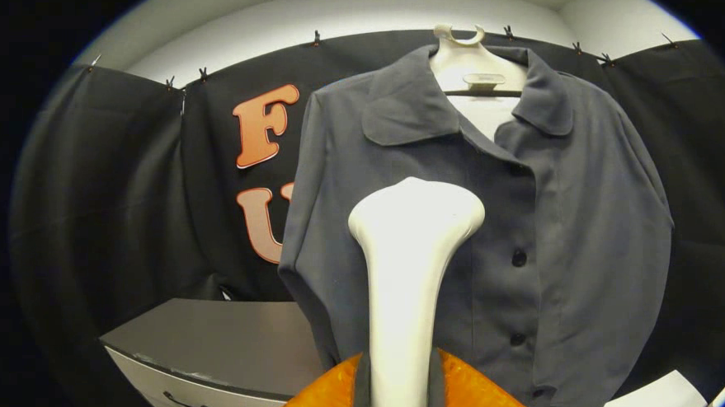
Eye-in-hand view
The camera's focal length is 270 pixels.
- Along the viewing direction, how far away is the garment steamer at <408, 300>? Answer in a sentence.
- The garment steamer at <408, 300> lies at roughly 12.1 cm from the camera.
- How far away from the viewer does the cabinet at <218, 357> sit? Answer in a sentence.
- The depth of the cabinet at <218, 357> is 31.2 cm.
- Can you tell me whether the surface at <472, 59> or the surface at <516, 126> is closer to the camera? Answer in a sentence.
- Depth-wise, of the surface at <472, 59> and the surface at <516, 126>, the nearer is the surface at <516, 126>.
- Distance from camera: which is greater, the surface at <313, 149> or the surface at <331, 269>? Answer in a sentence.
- Given the surface at <313, 149> and the surface at <331, 269>, the farther one from the lens is the surface at <313, 149>.
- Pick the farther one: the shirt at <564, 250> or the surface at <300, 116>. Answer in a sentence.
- Comparing the surface at <300, 116> and the shirt at <564, 250>, the more distant object is the surface at <300, 116>.
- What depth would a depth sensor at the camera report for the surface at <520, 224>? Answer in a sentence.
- The depth of the surface at <520, 224> is 22.5 cm.
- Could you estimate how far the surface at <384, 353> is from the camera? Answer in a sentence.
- The camera's distance to the surface at <384, 353> comes out to 10.9 cm.
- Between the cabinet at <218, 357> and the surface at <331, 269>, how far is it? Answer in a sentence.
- The distance from the surface at <331, 269> to the cabinet at <218, 357> is 29.6 cm.
